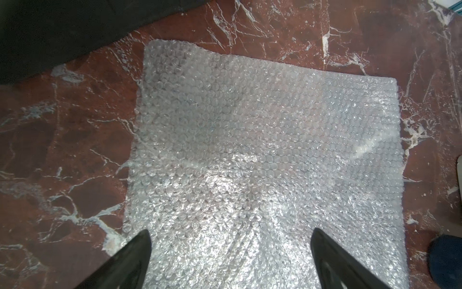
1. Is the bubble wrap seen at <267, 152> positioned to the left or right of the gripper in this frame? Use a full sentence.
Relative to my fingers, the bubble wrap seen at <267, 152> is on my right.
2. I'd like the distance from the camera to the bubble wrap seen at <267, 152>. Use a full sentence.
Measured from the camera, the bubble wrap seen at <267, 152> is 21.9 cm away.
